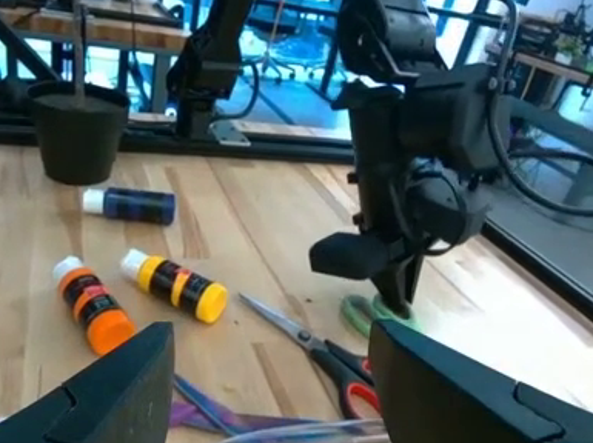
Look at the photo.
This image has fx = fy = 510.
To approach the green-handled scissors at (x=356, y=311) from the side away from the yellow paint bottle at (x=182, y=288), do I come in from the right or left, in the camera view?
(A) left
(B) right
(B)
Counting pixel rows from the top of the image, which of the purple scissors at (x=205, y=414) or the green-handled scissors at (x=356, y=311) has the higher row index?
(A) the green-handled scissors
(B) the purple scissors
(B)
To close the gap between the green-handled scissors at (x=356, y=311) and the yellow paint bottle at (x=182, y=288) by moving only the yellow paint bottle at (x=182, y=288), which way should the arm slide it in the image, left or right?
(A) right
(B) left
(A)
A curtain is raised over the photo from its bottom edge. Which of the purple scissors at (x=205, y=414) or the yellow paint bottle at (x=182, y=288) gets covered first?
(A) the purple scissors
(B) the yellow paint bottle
(A)
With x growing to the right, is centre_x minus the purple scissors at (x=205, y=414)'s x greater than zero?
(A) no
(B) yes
(B)
